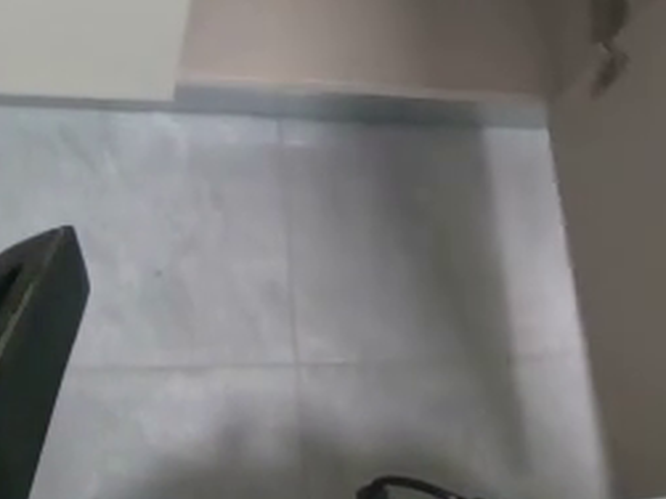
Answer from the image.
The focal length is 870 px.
Q1. Quick one: depth of the spot at [428, 423] (cm)? Round it. Return JSON.
A1. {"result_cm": 83}

Q2. dist the spot at [245, 163] to the spot at [579, 22] (cm)? Round it. Return JSON.
A2. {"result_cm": 35}

Q3. I want the one farther from the camera, the spot at [662, 455] or the spot at [502, 303]. Return JSON.
A3. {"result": "spot at [502, 303]"}

Q4. What depth does the camera see the spot at [245, 163] at (cm)? Round it. Return JSON.
A4. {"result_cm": 88}

